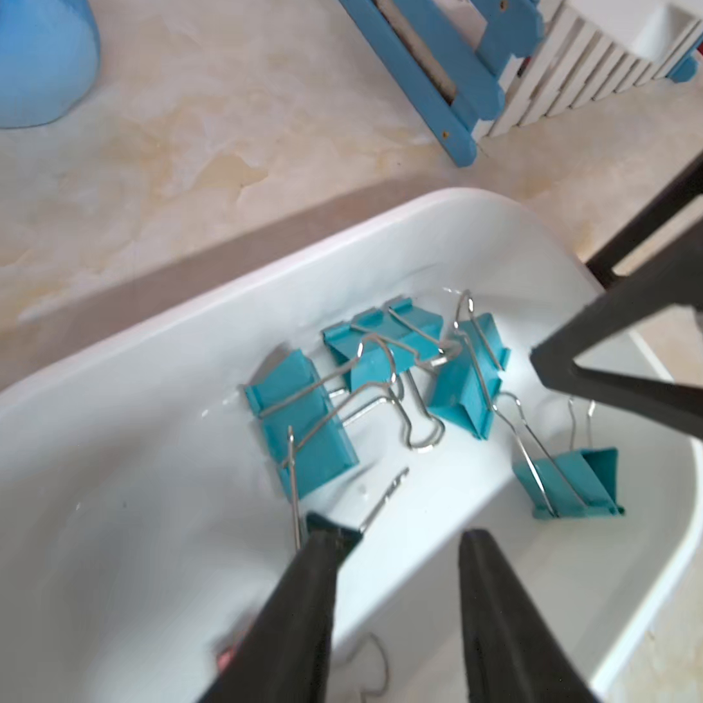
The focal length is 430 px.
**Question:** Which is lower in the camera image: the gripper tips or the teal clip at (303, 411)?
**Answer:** the gripper tips

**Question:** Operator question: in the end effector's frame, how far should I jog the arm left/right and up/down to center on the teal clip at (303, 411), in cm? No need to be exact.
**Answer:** 4 centimeters left, 3 centimeters down

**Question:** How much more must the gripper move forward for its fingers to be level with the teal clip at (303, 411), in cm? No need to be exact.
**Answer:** 8 centimeters

